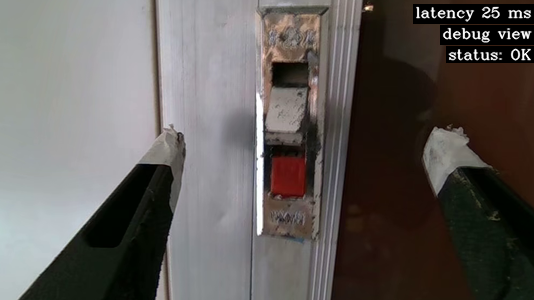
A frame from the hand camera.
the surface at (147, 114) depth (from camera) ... 0.370 m
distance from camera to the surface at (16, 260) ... 0.432 m
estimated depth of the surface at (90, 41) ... 0.358 m
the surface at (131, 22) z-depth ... 0.349 m
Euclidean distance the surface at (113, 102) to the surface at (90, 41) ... 0.065 m
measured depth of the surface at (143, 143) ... 0.377 m
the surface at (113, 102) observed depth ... 0.371 m
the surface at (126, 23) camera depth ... 0.349 m
